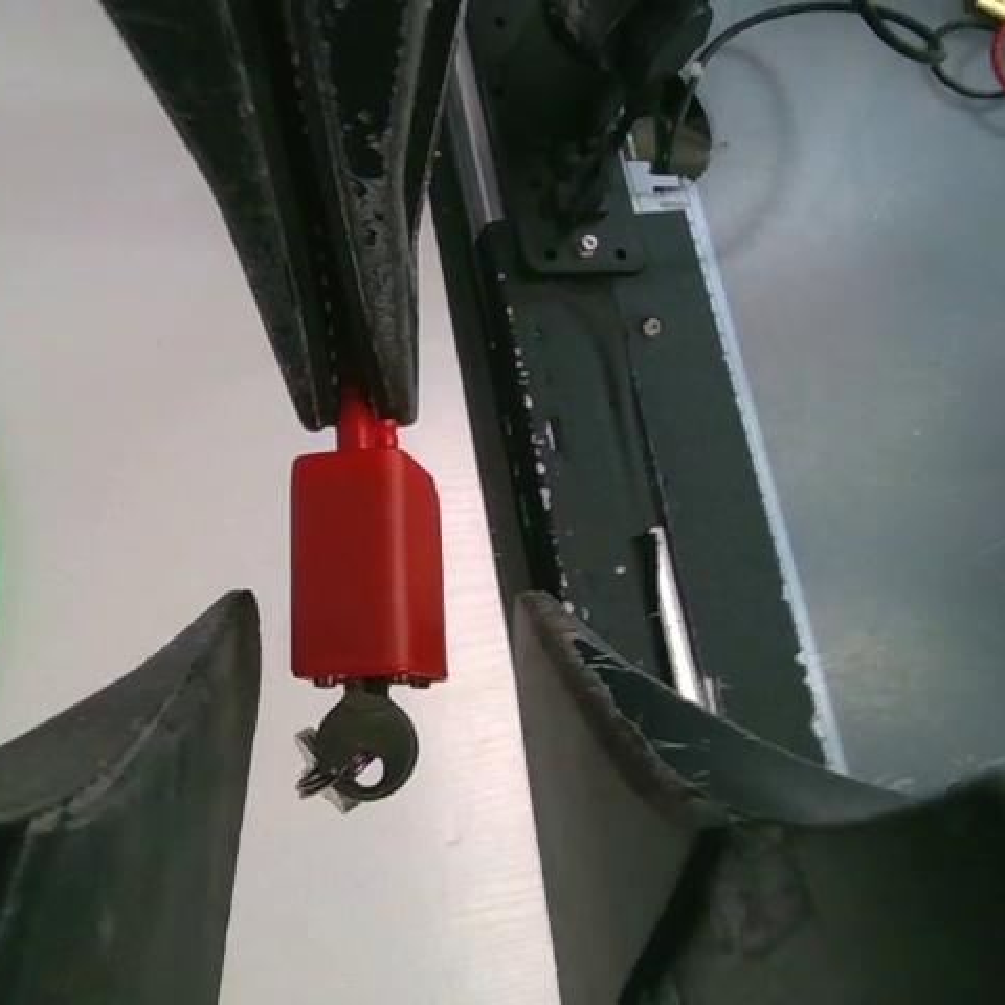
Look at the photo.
how long the red lock is, in centimeters?
=> 3.7
how wide is the red lock, more than 4 cm? True or false?
=> False
I'd like the distance from the camera to the red lock. Report lengths in centimeters.
=> 11.7
